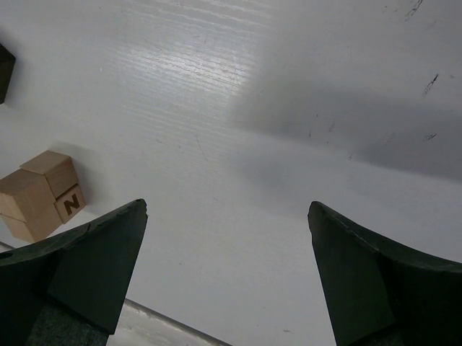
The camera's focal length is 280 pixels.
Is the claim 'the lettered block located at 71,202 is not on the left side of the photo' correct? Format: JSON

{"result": "no"}

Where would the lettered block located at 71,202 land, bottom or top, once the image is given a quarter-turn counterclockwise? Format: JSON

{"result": "bottom"}

